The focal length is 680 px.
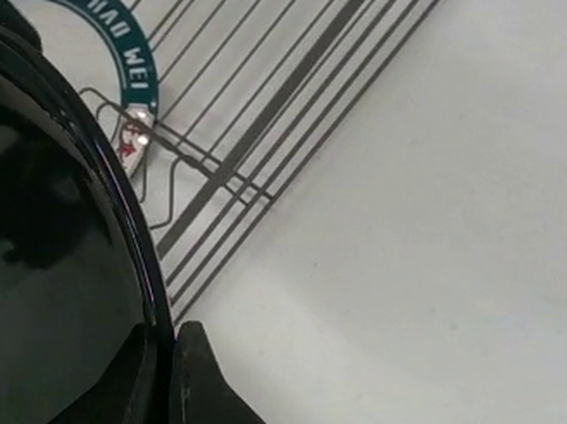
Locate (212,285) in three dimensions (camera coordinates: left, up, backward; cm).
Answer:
(5.0, -5.1, -47.2)

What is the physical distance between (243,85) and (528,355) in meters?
0.28

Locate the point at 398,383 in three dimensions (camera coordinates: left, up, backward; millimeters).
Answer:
(-65, -98, -395)

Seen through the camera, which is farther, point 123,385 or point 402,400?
point 402,400

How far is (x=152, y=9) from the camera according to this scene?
0.62m

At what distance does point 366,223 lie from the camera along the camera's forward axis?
0.45 m

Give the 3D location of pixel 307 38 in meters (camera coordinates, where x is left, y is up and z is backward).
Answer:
(-0.017, 0.130, -0.529)

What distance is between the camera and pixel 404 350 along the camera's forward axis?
0.40 m

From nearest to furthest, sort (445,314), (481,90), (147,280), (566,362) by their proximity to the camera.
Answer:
(147,280)
(566,362)
(445,314)
(481,90)

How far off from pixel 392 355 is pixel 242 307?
4.19 inches

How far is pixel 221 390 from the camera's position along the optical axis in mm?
100

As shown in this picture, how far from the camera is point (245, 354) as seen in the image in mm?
440

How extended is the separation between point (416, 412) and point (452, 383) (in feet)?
0.08

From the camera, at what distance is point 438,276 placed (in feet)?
1.36

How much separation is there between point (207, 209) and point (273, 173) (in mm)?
56

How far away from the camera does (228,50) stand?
1.823 ft

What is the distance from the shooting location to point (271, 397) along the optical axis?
42.1cm

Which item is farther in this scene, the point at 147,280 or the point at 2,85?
the point at 2,85

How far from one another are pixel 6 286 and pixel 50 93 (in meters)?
0.07

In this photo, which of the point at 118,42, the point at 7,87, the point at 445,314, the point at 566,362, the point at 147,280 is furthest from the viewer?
the point at 118,42

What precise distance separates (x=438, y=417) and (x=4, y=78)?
0.990ft

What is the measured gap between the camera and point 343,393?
0.40 m

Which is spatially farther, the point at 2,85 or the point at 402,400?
the point at 402,400
